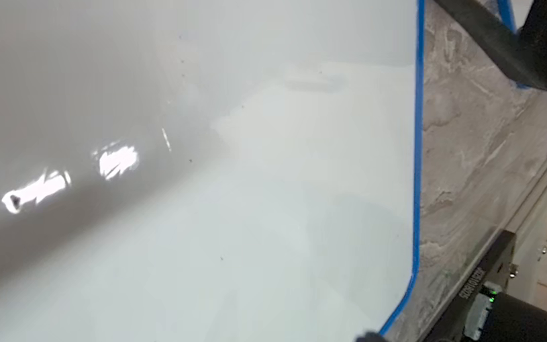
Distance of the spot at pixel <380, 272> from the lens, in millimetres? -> 267 millimetres
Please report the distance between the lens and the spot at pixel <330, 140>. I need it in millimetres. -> 184 millimetres
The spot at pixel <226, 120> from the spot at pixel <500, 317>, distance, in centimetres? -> 38.3 centimetres
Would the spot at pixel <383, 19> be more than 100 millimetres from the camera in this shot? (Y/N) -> Y
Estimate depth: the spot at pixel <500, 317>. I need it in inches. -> 17.6 inches
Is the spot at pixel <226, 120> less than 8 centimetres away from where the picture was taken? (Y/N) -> N
